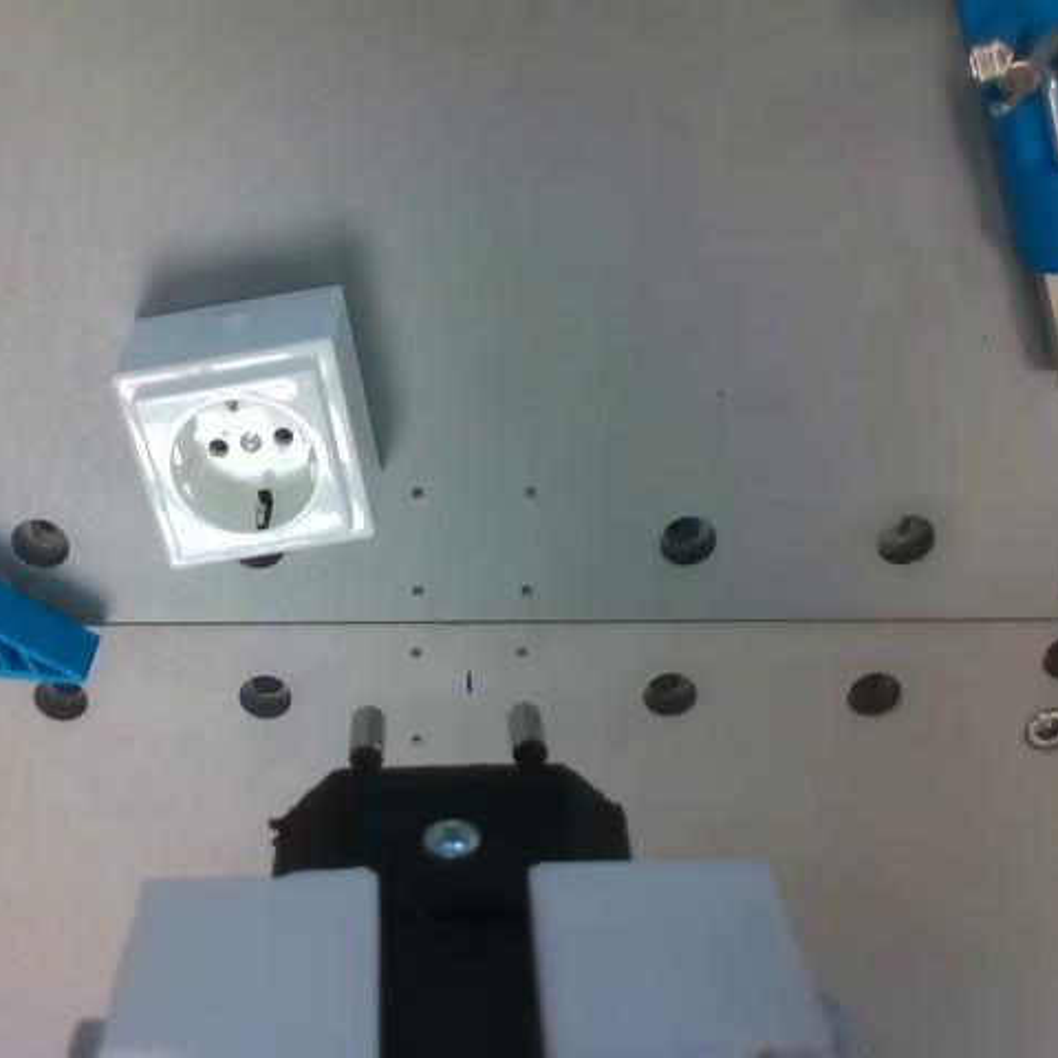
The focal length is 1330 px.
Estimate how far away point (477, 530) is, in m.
0.434
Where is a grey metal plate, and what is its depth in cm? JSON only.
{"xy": [668, 258], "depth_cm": 39.1}
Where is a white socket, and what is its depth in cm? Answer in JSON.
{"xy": [243, 402], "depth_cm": 36.8}
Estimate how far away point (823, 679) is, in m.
0.464
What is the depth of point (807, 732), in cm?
47.5
